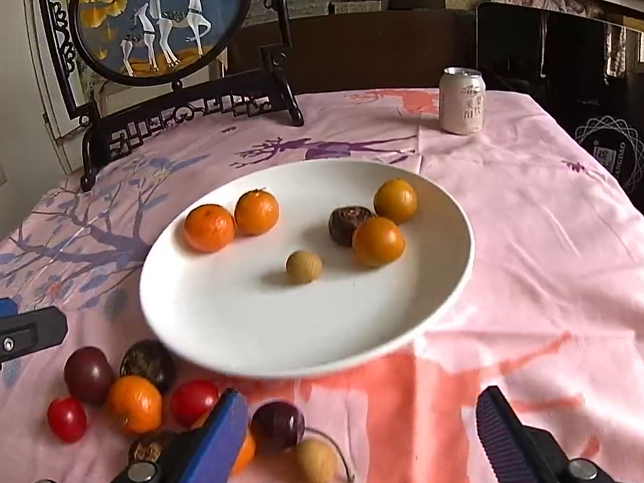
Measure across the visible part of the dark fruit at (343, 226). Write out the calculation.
True span ≈ 3.6 cm
Edge pixels: (333, 241), (359, 206)
Span in pixels = sqrt((359 - 333)^2 + (241 - 206)^2) = 44 px
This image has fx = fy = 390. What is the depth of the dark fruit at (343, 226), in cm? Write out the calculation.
Depth = focal length * true span / span in pixels = 390 * 3.6 / 44 = 31.9 cm
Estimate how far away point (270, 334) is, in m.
0.253
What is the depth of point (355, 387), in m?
0.226
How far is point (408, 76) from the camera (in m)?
1.094
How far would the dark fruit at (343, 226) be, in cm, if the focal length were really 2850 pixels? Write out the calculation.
Depth = focal length * true span / span in pixels = 2850 * 3.6 / 44 = 233.2 cm
